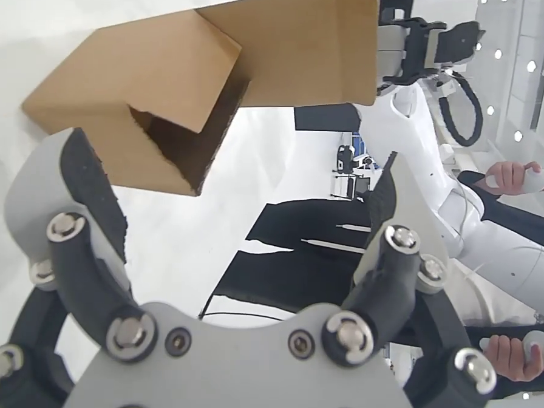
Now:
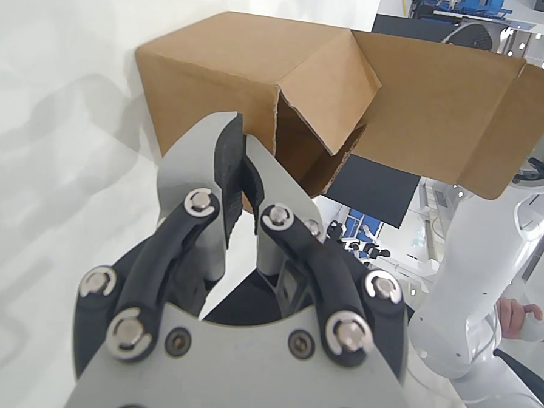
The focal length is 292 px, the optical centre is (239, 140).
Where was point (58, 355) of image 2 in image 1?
[87, 359]
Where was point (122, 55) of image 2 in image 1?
[12, 115]
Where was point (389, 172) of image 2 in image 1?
hidden
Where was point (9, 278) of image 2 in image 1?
[9, 320]
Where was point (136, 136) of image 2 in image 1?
hidden
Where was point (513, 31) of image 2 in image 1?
out of view
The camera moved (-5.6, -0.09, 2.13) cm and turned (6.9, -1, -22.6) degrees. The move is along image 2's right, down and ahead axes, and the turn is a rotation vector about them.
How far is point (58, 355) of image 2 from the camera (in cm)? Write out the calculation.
Match in image 1: (87, 359)
Lens distortion: too large to triangulate
Depth: about 16.3 cm
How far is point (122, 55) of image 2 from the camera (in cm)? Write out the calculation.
Match in image 1: (12, 115)
Lens distortion: too large to triangulate
Depth: about 14.1 cm
